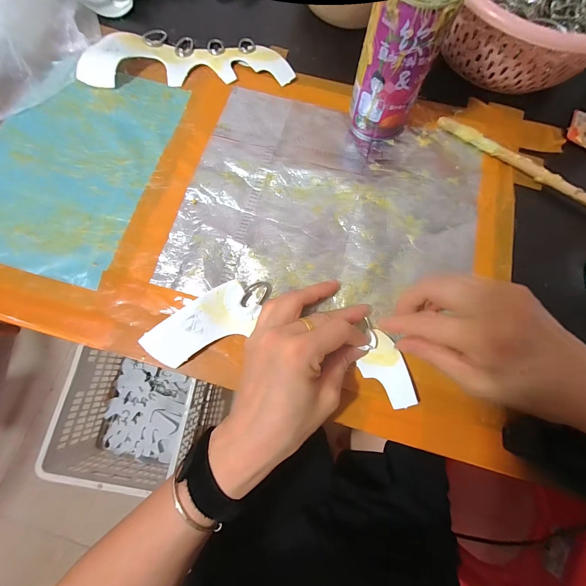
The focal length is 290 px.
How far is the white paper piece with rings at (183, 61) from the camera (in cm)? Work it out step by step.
Edges: (76, 66), (290, 64)
Physical size: about 23.8 cm
Size in the image = sqrt((290 - 76)^2 + (66 - 64)^2) = 214 px
Distance = focal length * physical size / size in the image = 290 * 23.8 / 214 = 32.3 cm
